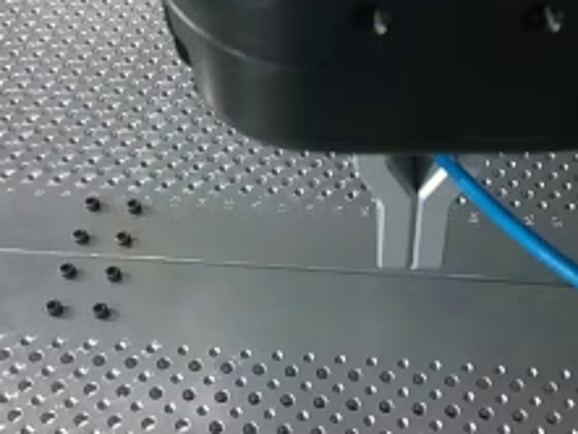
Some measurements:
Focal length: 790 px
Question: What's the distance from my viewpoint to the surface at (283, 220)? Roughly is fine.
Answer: Approx. 57 cm.

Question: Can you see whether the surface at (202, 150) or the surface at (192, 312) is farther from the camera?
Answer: The surface at (202, 150).

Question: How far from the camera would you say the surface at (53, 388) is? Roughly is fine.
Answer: Approx. 50 cm.

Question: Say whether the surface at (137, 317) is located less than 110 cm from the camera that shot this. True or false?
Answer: True.

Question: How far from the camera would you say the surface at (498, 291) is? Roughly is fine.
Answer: Approx. 53 cm.

